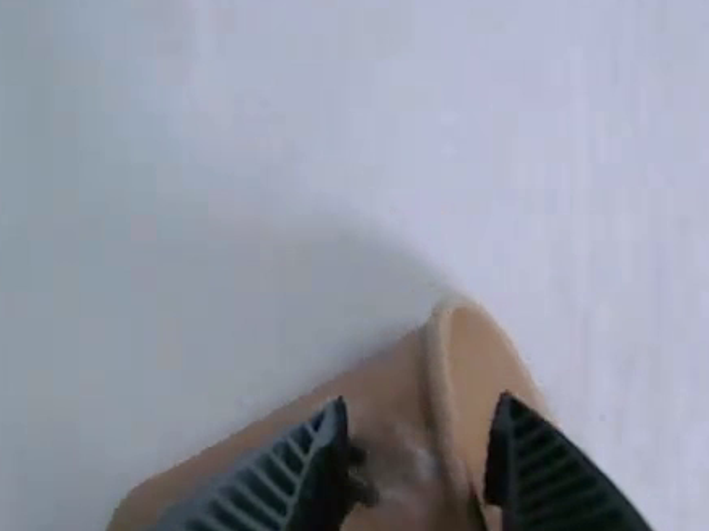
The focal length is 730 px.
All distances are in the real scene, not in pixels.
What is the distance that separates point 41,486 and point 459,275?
12.7 centimetres

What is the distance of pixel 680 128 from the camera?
160 mm

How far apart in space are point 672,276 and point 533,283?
0.031 meters

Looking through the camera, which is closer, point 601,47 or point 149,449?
point 601,47

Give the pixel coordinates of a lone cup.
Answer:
(422,436)

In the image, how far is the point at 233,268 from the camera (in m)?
0.185

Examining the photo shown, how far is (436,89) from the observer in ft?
0.562

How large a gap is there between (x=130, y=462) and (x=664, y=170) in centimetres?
15.1

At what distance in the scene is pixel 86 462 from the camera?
0.197 metres

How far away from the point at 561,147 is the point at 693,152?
2.9 cm

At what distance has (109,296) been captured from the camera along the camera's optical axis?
7.58 inches

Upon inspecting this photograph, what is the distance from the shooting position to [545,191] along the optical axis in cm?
16.7

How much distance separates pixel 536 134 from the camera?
16.7 cm

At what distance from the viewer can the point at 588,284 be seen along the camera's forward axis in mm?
166

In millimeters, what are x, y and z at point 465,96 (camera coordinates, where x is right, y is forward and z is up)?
(26, 170, 39)

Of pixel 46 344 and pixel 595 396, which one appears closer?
pixel 595 396

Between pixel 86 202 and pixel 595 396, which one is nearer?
pixel 595 396

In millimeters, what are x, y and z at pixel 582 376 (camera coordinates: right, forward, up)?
(53, 167, -26)
